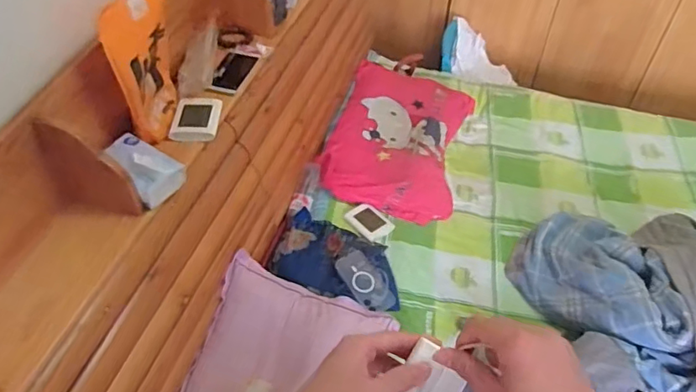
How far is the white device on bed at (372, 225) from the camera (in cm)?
151.1
